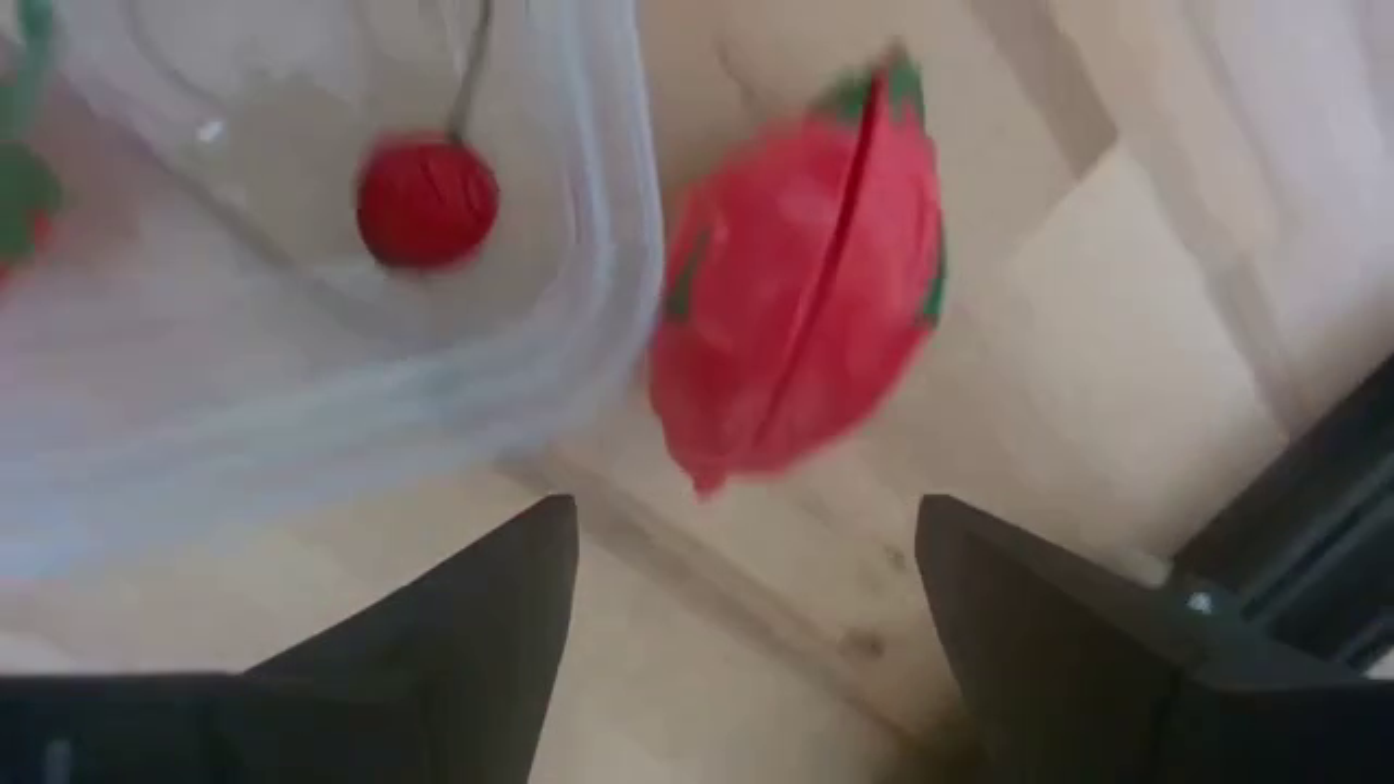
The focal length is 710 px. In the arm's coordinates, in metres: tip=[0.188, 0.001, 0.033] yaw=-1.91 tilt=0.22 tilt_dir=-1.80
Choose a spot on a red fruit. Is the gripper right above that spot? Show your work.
Red fruit: at (428, 186)
Spot straight below the gripper: (736, 479)
Gap right in the picture ≈ -0.049 m
Gap up in the picture ≈ 0.048 m
Picture right, in the arm's axes = (cos(yaw), sin(yaw)) = (cos(-1.91), sin(-1.91)) = (-0.333, -0.943)
Picture up, in the arm's axes = (-sin(yaw), cos(yaw)) = (0.943, -0.333)
Move = gap right × picture right + gap up × picture up = -0.049 × (-0.333, -0.943) + 0.048 × (0.943, -0.333) = (0.062, 0.030) m
Target = tip + move = (0.188, 0.001) + (0.062, 0.030) = (0.250, 0.031) m
Length of the move = √(0.062² + 0.030²) = 0.069 m
Lined up (within 0.02 m)? 0.069 ≥ 0.02, so no
